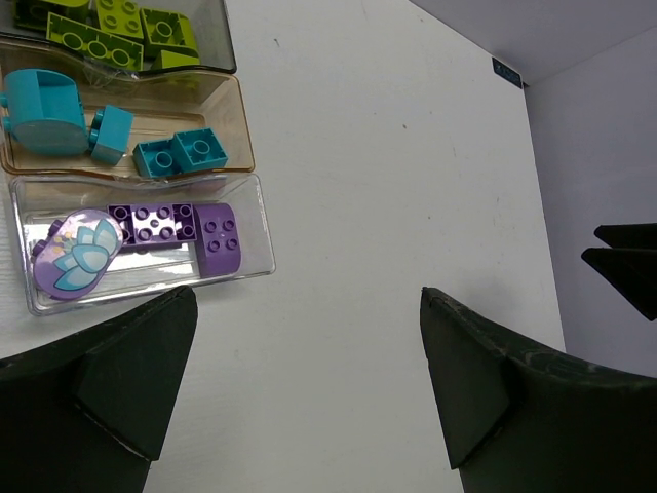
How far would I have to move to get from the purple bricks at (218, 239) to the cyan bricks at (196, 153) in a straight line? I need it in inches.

2.8 inches.

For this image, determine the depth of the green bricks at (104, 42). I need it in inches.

12.0 inches.

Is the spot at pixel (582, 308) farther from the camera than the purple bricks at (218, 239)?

Yes.

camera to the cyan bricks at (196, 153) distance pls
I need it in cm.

31.1 centimeters.

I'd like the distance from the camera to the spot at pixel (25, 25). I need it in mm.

289 millimeters.

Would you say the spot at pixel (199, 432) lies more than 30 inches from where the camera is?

No.

